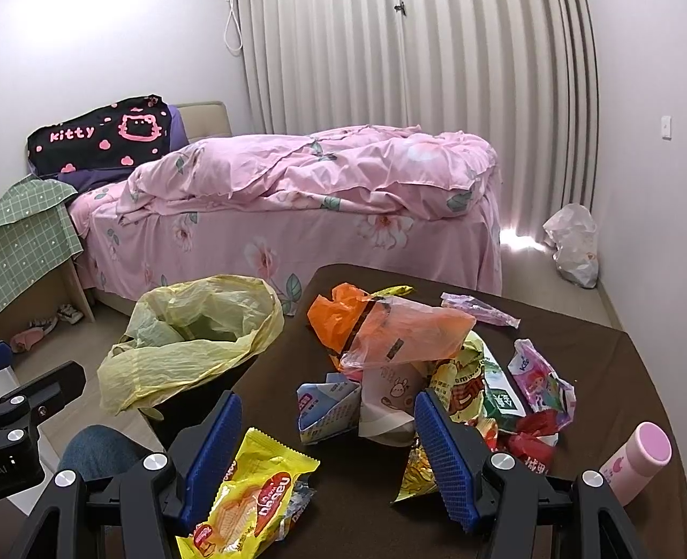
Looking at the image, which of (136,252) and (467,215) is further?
(136,252)

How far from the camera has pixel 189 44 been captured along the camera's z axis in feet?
6.38

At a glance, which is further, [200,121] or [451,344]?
[200,121]

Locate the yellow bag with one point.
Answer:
[194, 340]

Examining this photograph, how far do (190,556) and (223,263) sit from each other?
78.5 cm

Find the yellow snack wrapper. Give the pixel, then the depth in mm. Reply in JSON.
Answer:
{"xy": [246, 511], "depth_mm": 183}

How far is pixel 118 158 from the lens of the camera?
5.128ft

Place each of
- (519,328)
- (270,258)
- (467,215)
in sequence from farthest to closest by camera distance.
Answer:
(270,258) > (467,215) > (519,328)

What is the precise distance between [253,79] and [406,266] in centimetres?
273.8

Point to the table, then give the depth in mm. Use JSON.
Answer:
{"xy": [610, 359], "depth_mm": 357}

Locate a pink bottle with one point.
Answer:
[641,462]

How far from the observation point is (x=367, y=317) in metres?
0.22

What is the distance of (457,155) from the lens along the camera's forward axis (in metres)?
0.54

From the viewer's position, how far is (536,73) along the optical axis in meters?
1.61

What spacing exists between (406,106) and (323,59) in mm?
770

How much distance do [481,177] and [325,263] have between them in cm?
40.3

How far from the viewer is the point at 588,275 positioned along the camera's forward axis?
1.47 metres

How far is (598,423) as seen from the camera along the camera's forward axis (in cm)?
26.0

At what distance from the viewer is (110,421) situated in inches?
33.32

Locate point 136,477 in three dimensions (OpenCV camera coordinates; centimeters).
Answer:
(-4.8, 4.5, 5.6)

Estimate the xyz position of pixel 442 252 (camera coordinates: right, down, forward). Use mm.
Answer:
(179, -51, 582)
